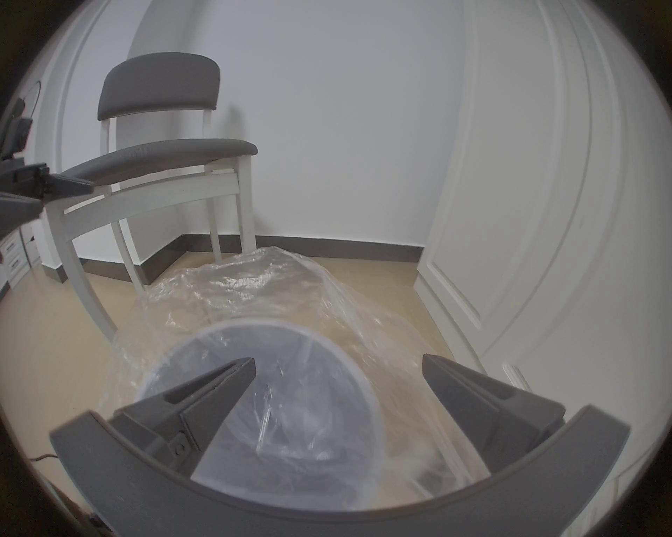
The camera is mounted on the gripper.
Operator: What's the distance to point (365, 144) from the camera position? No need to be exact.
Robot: 590 millimeters from the camera.
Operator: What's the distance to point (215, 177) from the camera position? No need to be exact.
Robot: 249 millimeters from the camera.
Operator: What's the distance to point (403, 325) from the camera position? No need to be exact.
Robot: 527 millimeters from the camera.
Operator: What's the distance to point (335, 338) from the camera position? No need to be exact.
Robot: 467 millimeters from the camera.
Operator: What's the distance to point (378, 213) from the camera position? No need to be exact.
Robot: 740 millimeters from the camera.
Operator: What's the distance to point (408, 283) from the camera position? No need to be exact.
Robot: 732 millimeters from the camera.
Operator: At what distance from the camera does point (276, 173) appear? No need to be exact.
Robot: That's 625 millimeters.
